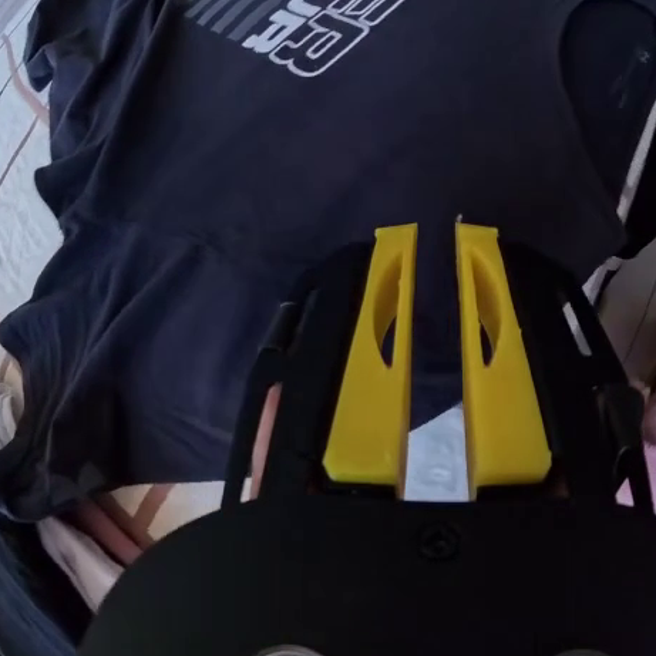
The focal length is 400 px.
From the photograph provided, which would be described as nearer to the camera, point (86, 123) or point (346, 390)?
point (346, 390)

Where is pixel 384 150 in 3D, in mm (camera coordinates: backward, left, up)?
(-209, -30, 99)

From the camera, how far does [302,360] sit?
86 millimetres

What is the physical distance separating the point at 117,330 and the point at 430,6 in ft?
0.994

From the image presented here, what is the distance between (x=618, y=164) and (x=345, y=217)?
18.6 centimetres

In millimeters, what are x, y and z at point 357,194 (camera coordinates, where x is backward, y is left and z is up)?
(-210, -15, 72)

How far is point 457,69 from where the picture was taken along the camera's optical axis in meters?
0.200

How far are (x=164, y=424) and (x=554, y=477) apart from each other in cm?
22.8

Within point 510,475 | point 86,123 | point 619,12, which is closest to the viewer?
point 510,475

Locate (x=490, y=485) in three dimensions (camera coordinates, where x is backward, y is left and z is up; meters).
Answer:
(-0.064, -0.026, -0.029)

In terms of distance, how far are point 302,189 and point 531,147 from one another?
0.135m

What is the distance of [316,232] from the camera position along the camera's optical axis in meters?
0.213

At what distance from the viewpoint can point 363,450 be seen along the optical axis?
0.071 meters

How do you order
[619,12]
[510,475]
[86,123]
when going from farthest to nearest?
1. [86,123]
2. [619,12]
3. [510,475]

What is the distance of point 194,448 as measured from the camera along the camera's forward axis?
0.233 metres

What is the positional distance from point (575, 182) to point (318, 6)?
230mm

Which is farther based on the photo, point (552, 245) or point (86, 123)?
point (86, 123)

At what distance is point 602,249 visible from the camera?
19.4 centimetres

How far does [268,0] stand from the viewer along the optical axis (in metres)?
0.257

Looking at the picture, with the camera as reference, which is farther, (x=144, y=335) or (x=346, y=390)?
(x=144, y=335)

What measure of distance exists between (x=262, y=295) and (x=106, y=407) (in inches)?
5.43

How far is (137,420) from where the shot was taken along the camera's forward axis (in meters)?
0.247

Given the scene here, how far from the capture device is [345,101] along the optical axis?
0.717 ft
